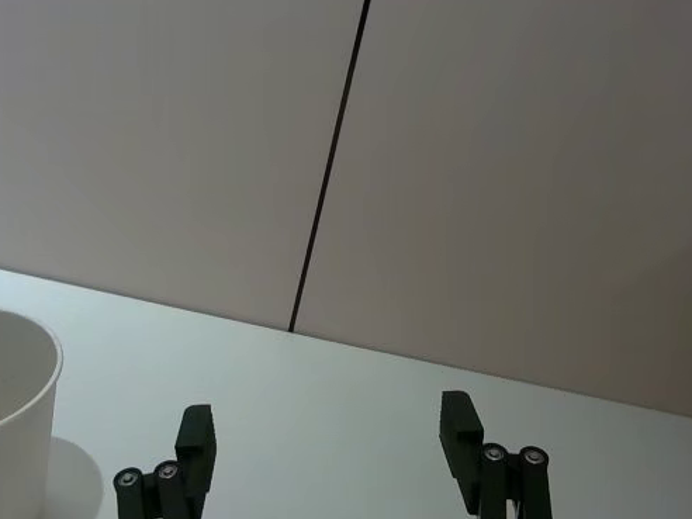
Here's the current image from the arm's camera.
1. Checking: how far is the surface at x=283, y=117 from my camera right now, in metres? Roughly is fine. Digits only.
0.49
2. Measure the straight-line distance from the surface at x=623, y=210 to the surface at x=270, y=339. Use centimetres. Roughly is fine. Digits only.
37
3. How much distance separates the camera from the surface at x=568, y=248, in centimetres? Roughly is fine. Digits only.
56
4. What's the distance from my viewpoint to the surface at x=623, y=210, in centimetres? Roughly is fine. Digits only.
53
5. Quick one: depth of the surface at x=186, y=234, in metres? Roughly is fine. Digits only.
0.56
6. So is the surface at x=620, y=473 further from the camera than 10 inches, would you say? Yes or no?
Yes
